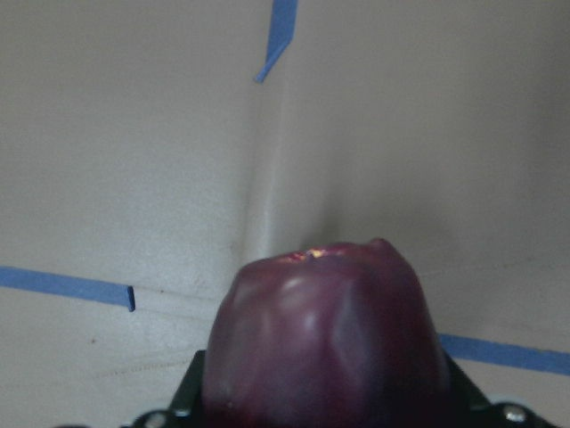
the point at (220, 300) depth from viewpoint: 187 mm
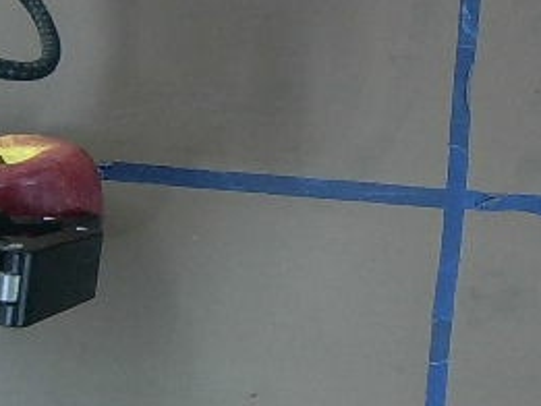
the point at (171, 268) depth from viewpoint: 499 mm
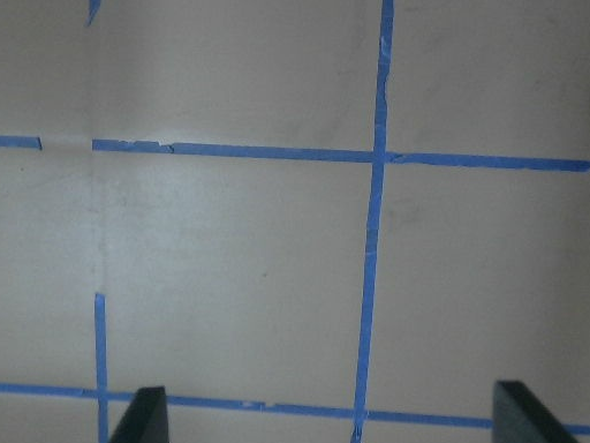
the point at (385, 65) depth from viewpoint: 439 mm
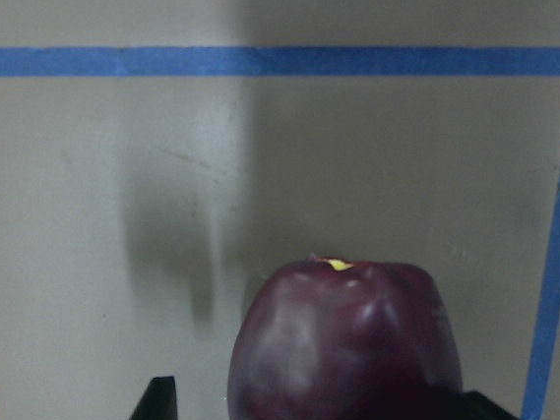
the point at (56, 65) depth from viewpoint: 162 mm
